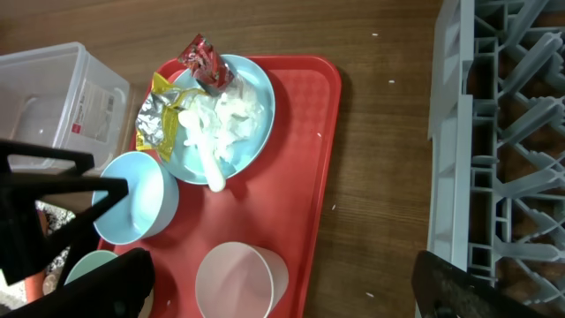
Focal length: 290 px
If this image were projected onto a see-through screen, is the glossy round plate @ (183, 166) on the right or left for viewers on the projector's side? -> Left.
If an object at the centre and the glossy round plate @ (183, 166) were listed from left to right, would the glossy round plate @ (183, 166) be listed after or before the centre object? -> Before.
